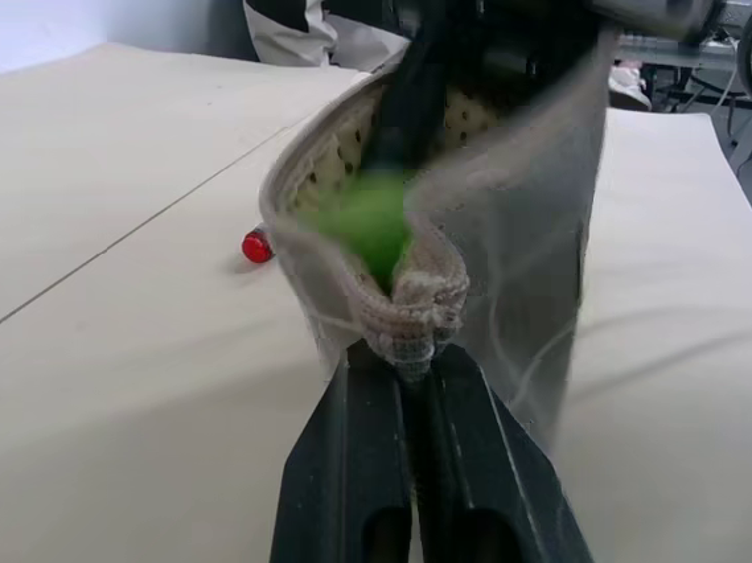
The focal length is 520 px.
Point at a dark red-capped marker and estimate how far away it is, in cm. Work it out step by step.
Location: (257, 247)
Endpoints: (250, 231), (261, 262)
Size in the image = sqrt((261 - 250)^2 + (262 - 231)^2) = 33 px
Real size: about 1.8 cm
Distance from the camera = focal length * real size / size in the image = 520 * 1.8 / 33 = 28.4 cm
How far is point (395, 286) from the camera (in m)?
0.08
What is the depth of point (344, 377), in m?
0.07
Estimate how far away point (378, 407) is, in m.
0.07
